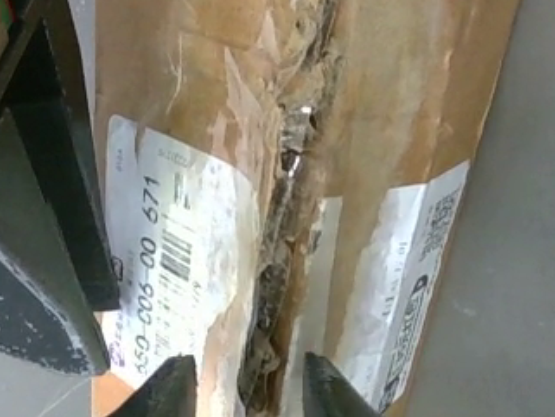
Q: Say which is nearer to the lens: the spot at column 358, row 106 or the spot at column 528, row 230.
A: spot at column 358, row 106
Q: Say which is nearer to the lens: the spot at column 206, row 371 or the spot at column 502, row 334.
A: spot at column 206, row 371
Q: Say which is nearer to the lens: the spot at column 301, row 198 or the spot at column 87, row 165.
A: spot at column 301, row 198
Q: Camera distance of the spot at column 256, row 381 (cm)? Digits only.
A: 14.7
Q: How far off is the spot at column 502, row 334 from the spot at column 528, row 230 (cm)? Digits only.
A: 3.1
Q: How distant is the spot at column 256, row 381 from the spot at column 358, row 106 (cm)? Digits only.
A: 6.3
